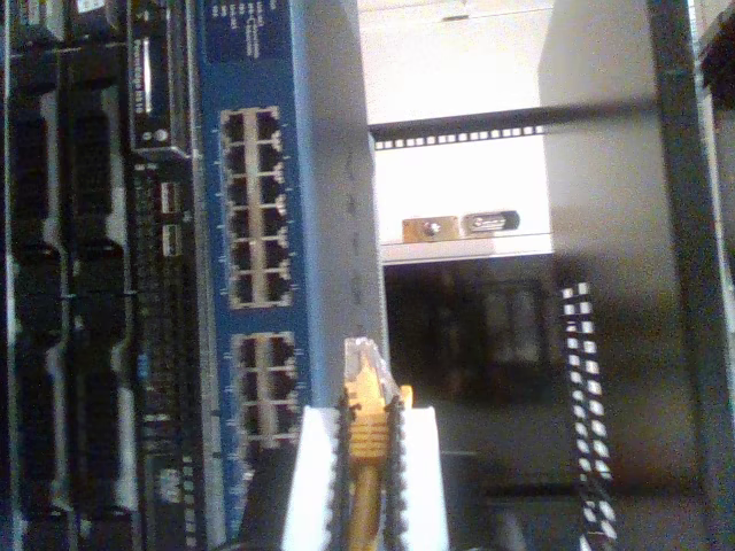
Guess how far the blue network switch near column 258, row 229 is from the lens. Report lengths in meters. The blue network switch near column 258, row 229 sits about 0.30m away.
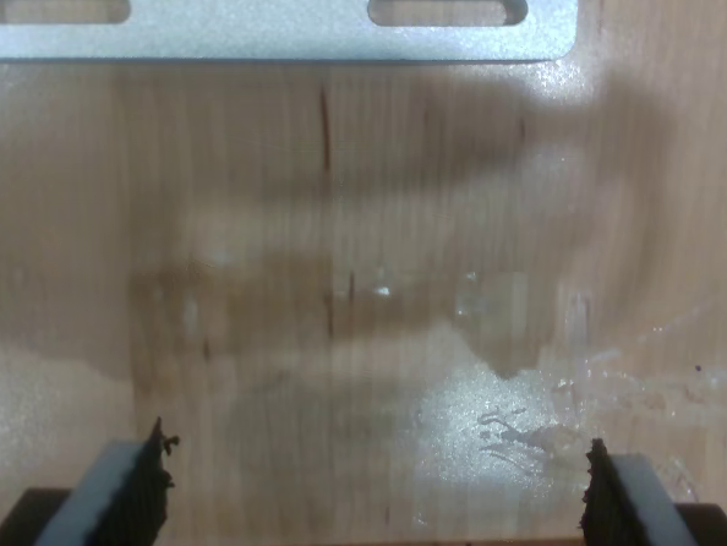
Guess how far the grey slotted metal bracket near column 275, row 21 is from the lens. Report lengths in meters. The grey slotted metal bracket near column 275, row 21 sits about 0.15m away.
